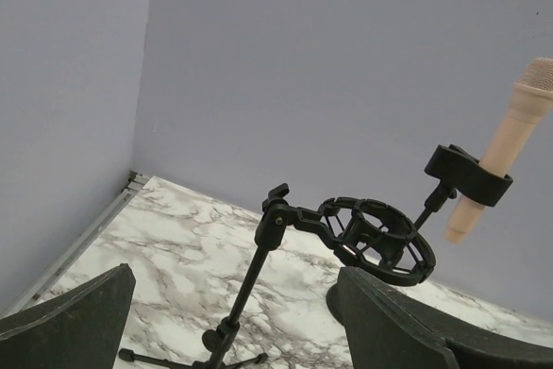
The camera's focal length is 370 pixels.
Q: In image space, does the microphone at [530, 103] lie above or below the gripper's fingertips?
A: Above
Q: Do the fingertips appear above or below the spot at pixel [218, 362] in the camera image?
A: Above
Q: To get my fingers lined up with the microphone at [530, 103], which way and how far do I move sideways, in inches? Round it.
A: Right: 12 in
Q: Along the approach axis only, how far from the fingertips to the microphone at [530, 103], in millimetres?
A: About 287 mm
